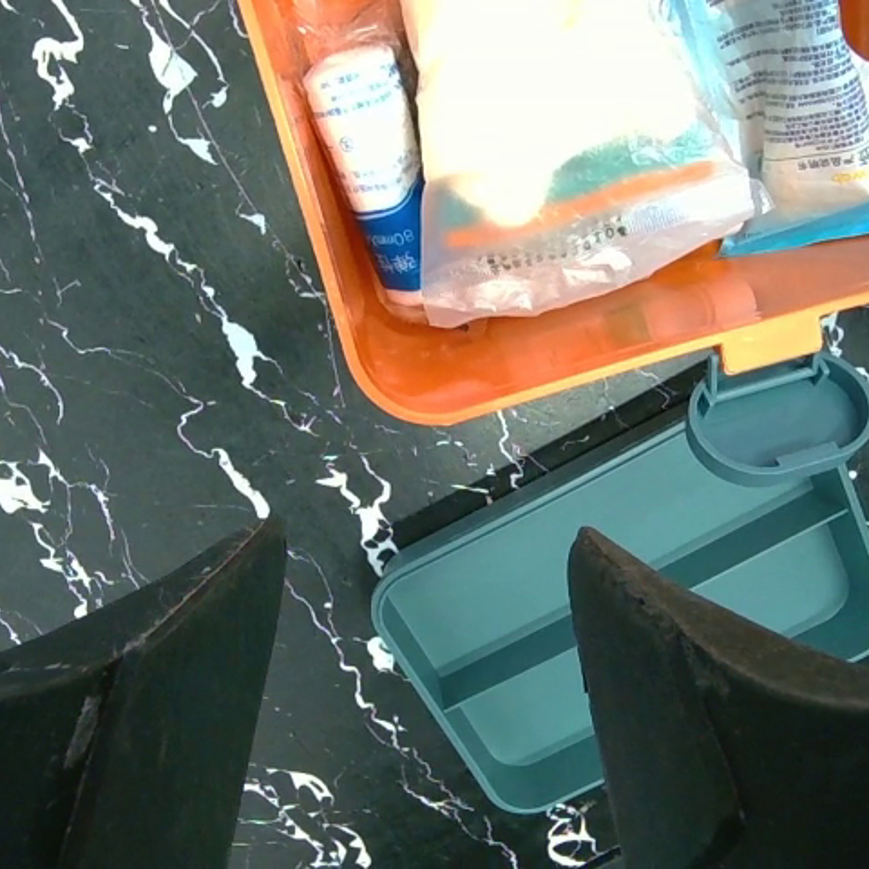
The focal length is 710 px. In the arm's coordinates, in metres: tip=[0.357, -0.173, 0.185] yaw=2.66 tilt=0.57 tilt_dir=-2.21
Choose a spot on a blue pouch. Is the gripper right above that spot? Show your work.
Blue pouch: at (824, 109)
Spot straight below the gripper: (390, 366)
Offset right in the picture ≈ 0.135 m
Offset up in the picture ≈ 0.095 m
Picture right, in the arm's axes = (cos(yaw), sin(yaw)) = (cos(2.66), sin(2.66)) = (-0.886, 0.463)
Picture up, in the arm's axes = (-sin(yaw), cos(yaw)) = (-0.463, -0.886)
Move = offset right × picture right + offset up × picture up = 0.135 × (-0.886, 0.463) + 0.095 × (-0.463, -0.886) = (-0.164, -0.022) m
Target = tip + move = (0.357, -0.173) + (-0.164, -0.022) = (0.193, -0.195) m
Distance to move = √((-0.164)² + (-0.022)²) = 0.165 m
Lined up (within 0.02 m)? 0.165 ≥ 0.02, so no
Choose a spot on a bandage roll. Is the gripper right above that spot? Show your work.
Bandage roll: at (362, 163)
Spot straight below the gripper: (390, 366)
Offset right in the picture ≈ -0.010 m
Offset up in the picture ≈ 0.077 m
Picture right, in the arm's axes = (cos(yaw), sin(yaw)) = (cos(2.66), sin(2.66)) = (-0.886, 0.463)
Picture up, in the arm's axes = (-sin(yaw), cos(yaw)) = (-0.463, -0.886)
Move = offset right × picture right + offset up × picture up = -0.010 × (-0.886, 0.463) + 0.077 × (-0.463, -0.886) = (-0.027, -0.073) m
Target = tip + move = (0.357, -0.173) + (-0.027, -0.073) = (0.330, -0.246) m
Distance to move = √((-0.027)² + (-0.073)²) = 0.078 m
Lined up (within 0.02 m)? 0.078 ≥ 0.02, so no
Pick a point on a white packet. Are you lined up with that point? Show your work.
White packet: at (571, 143)
Spot straight below the gripper: (390, 366)
Offset right in the picture ≈ 0.049 m
Offset up in the picture ≈ 0.082 m
Picture right, in the arm's axes = (cos(yaw), sin(yaw)) = (cos(2.66), sin(2.66)) = (-0.886, 0.463)
Picture up, in the arm's axes = (-sin(yaw), cos(yaw)) = (-0.463, -0.886)
Move = offset right × picture right + offset up × picture up = 0.049 × (-0.886, 0.463) + 0.082 × (-0.463, -0.886) = (-0.081, -0.050) m
Target = tip + move = (0.357, -0.173) + (-0.081, -0.050) = (0.276, -0.223) m
Distance to move = √((-0.081)² + (-0.050)²) = 0.095 m
Lined up (within 0.02 m)? 0.095 ≥ 0.02, so no
